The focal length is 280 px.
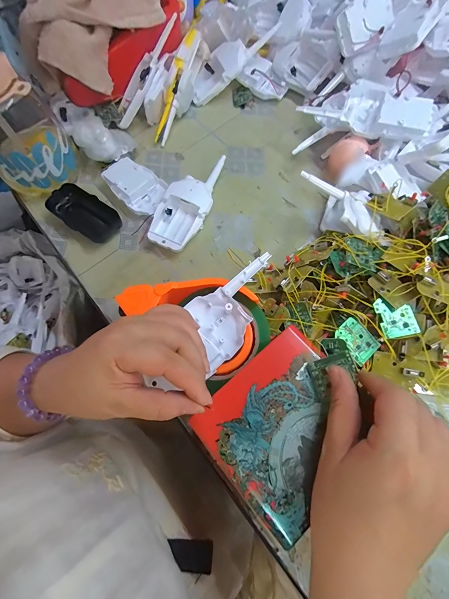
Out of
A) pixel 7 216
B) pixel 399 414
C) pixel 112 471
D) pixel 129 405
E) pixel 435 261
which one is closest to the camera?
pixel 399 414

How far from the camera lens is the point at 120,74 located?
0.436 meters

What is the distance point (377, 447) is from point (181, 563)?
0.241 meters

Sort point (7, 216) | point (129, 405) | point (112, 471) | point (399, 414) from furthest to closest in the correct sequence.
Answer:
1. point (7, 216)
2. point (112, 471)
3. point (129, 405)
4. point (399, 414)

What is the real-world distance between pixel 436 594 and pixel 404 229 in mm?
344

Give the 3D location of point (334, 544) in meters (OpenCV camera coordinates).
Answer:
(0.061, 0.136, 0.157)

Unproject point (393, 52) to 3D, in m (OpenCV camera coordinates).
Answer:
(0.213, -0.312, 0.357)

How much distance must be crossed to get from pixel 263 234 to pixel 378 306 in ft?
0.560

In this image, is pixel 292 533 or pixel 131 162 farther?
pixel 131 162

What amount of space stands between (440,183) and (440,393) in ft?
0.781

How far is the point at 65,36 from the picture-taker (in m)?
0.366

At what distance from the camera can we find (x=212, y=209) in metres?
0.397

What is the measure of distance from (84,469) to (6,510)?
68 mm

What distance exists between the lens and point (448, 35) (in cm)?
36.8

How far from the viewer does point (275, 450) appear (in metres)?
0.207

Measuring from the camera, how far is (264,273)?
35.4cm

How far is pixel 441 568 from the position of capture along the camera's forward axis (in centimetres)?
24.9

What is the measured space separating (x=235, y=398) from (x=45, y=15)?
512 mm

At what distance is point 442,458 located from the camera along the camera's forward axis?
15.6 cm

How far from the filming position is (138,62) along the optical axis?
1.430ft

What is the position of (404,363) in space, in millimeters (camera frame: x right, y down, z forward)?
(184, 66, 290)

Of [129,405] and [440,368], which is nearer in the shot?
[129,405]

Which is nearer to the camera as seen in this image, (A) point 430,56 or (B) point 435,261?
(B) point 435,261
